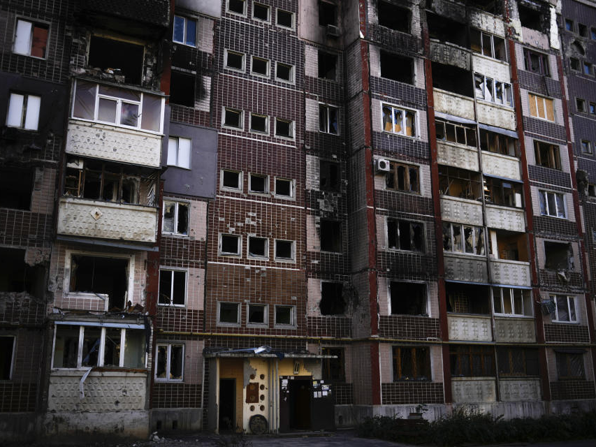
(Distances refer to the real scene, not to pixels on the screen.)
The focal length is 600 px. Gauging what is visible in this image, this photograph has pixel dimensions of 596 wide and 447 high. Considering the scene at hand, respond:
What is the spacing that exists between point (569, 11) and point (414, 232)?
71.5ft

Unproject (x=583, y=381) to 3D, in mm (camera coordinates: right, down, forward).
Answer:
(16029, 8877, 33529)

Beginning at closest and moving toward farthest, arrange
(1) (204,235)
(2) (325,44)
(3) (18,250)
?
(3) (18,250)
(1) (204,235)
(2) (325,44)

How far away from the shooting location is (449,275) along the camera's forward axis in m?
31.3

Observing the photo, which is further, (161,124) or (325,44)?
(325,44)

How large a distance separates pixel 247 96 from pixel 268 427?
15.7 m

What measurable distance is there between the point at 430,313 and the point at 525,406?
23.7ft

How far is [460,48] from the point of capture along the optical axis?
35239 mm

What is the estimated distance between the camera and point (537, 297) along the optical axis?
33452 millimetres

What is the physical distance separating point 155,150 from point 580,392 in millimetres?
26172

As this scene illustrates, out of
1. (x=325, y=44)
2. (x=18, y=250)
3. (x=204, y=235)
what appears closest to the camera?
(x=18, y=250)

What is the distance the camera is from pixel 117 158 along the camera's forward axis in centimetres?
2390

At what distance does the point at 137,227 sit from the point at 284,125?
10.6 meters

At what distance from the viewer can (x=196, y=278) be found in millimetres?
26835

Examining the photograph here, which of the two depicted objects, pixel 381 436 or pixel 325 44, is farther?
pixel 325 44

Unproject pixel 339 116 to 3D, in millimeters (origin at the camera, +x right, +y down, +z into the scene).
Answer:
(2268, -5800, 32558)

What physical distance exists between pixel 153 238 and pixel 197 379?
6457mm

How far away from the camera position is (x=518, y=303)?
33.6m

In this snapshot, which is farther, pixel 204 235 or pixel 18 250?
pixel 204 235

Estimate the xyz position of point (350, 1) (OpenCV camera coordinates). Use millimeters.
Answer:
(2917, -12341, 33484)

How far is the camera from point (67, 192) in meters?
23.8

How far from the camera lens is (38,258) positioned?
22883 mm

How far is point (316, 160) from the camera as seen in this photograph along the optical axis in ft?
102
